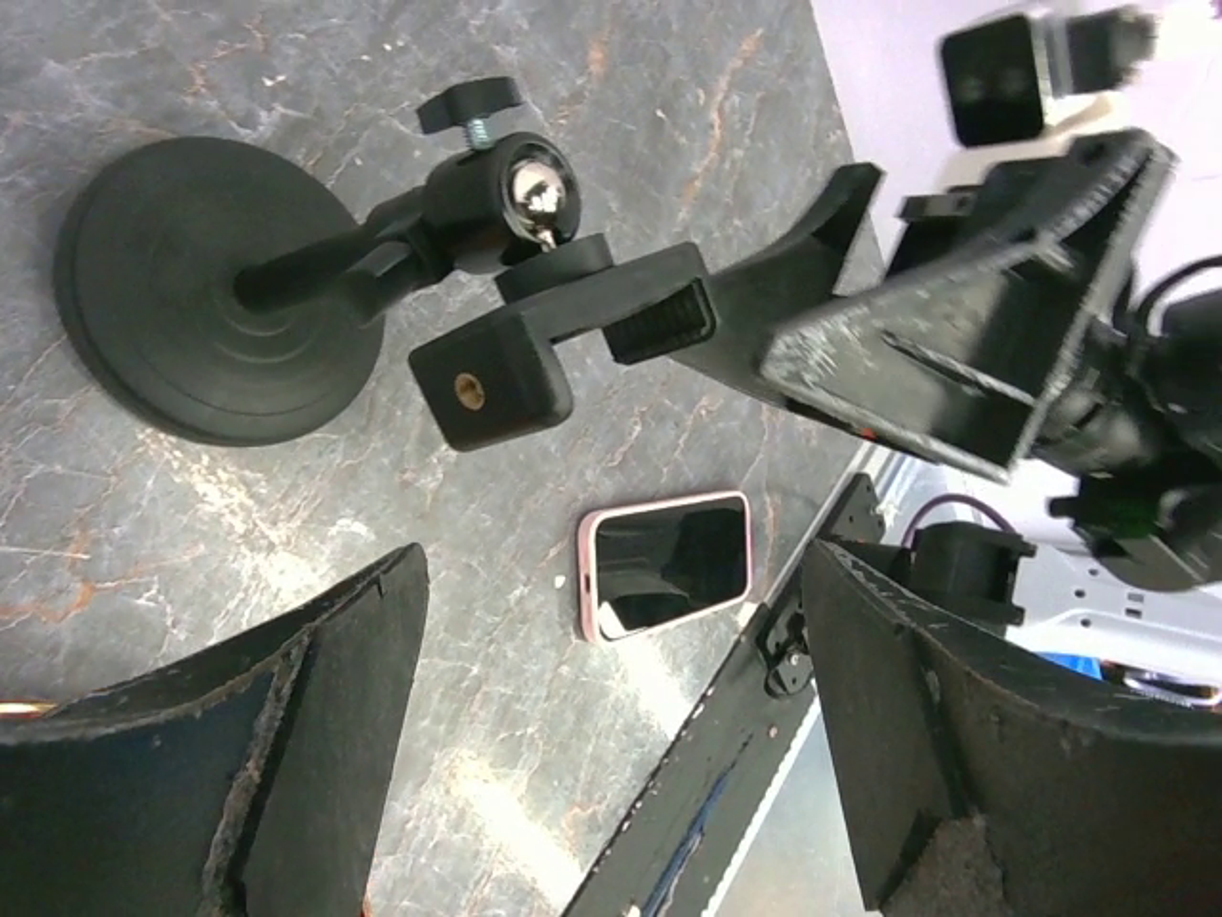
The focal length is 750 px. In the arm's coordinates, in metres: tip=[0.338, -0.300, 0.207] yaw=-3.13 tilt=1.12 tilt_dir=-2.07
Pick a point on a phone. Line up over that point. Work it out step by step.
Phone: pixel (669, 562)
Where the gripper would land: (260, 519)
Error right in the picture ~ 0.235 m
Error up in the picture ~ -0.035 m
Picture right, in the arm's axes = (cos(yaw), sin(yaw)) = (cos(-3.13), sin(-3.13)) = (-1.000, -0.012)
Picture up, in the arm's axes = (-sin(yaw), cos(yaw)) = (0.012, -1.000)
Move = error right * picture right + error up * picture up = 0.235 * (-1.000, -0.012) + (-0.035) * (0.012, -1.000) = (-0.235, 0.032) m
New position = tip + move = (0.338, -0.300) + (-0.235, 0.032) = (0.103, -0.268) m
Distance to move = sqrt((-0.235)**2 + 0.032**2) = 0.237 m
Lined up before moving (within 0.02 m)? 0.237 >= 0.02, so no
